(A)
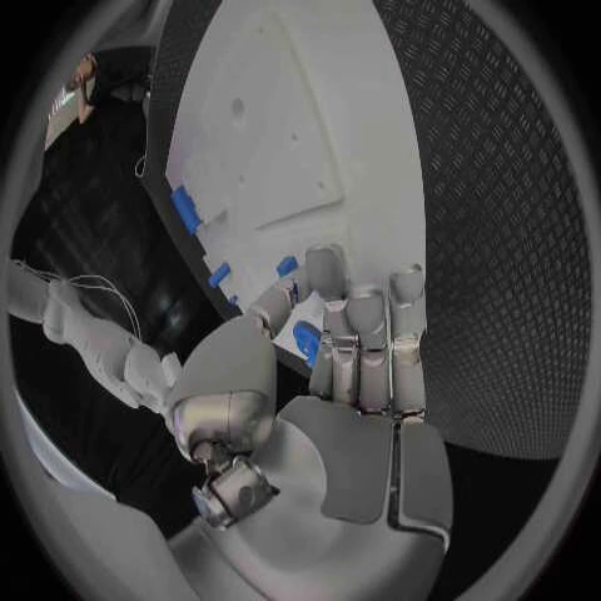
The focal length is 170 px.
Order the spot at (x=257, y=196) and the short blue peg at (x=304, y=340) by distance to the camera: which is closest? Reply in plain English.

Going with the spot at (x=257, y=196).

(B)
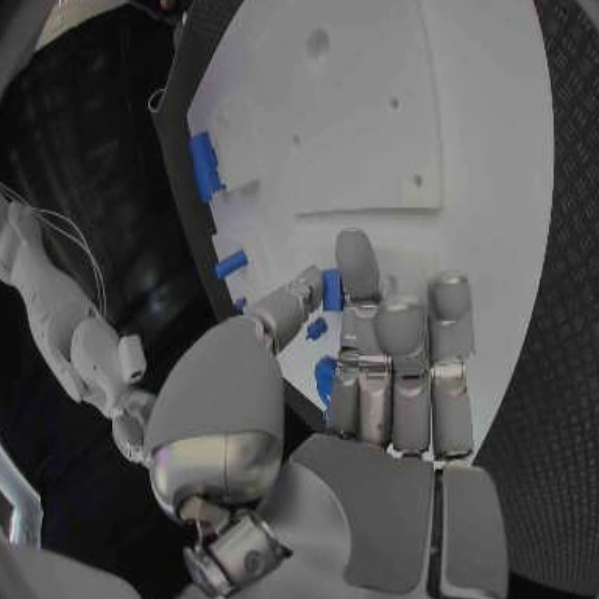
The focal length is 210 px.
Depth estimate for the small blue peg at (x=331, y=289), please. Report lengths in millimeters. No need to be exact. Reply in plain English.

About 134 mm from the camera.

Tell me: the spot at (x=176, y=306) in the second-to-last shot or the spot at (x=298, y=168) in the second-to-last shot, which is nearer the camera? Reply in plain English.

The spot at (x=298, y=168) in the second-to-last shot.

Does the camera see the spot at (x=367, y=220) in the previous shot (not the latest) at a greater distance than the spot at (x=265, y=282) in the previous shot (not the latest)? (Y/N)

N

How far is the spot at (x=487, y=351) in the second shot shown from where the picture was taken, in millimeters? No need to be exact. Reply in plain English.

The spot at (x=487, y=351) in the second shot shown sits about 84 mm away.

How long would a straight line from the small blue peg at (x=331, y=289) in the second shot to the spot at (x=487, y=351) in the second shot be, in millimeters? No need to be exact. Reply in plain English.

They're about 98 mm apart.

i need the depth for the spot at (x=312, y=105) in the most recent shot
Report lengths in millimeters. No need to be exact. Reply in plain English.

Estimated at 107 mm.

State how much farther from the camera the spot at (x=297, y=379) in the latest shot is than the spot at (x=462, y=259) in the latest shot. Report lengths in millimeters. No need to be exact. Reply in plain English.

231 mm, approximately.

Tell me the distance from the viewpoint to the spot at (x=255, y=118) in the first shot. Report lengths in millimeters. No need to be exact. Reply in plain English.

93 mm, roughly.

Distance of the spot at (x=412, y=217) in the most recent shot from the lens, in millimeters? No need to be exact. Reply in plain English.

I'd estimate 96 mm.

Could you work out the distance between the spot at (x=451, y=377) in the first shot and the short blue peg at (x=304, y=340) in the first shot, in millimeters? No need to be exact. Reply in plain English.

Approximately 183 mm.

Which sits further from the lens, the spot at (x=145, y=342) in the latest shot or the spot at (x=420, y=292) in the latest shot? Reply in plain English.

The spot at (x=145, y=342) in the latest shot, it's more distant.

